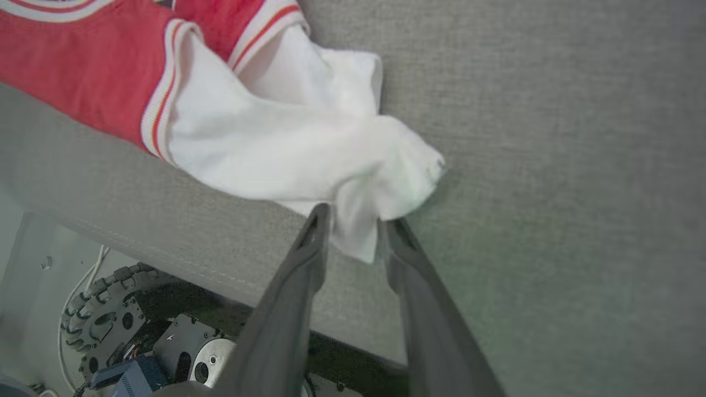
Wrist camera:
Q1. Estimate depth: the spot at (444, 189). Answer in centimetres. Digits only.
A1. 10.4

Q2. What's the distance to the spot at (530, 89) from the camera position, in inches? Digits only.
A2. 3.7

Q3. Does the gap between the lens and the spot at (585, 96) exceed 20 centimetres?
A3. no

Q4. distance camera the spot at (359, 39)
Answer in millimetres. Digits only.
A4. 116

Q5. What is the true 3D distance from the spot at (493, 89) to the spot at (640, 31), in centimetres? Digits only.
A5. 4.8

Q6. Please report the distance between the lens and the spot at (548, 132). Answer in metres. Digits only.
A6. 0.092

